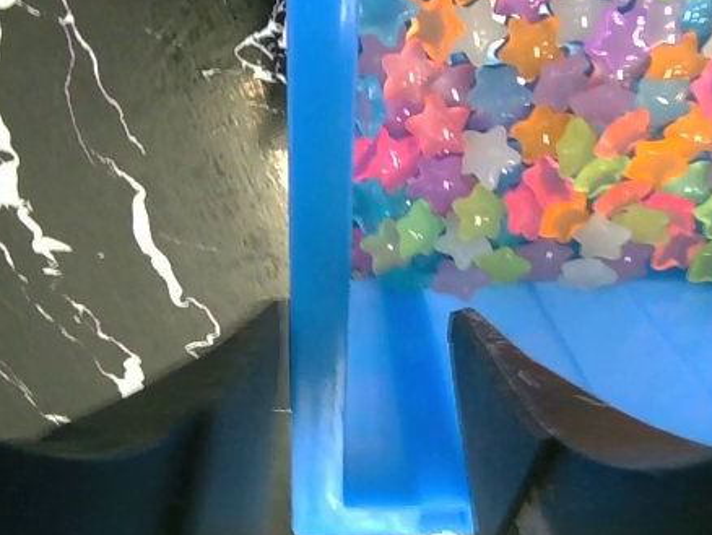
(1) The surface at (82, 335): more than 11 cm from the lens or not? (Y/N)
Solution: Y.
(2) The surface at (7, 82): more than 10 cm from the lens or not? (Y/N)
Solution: Y.
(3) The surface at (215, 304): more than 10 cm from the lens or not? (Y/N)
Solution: Y.
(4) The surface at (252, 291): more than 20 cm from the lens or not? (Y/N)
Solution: Y.
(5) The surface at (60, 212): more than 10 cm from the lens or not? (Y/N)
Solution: Y.
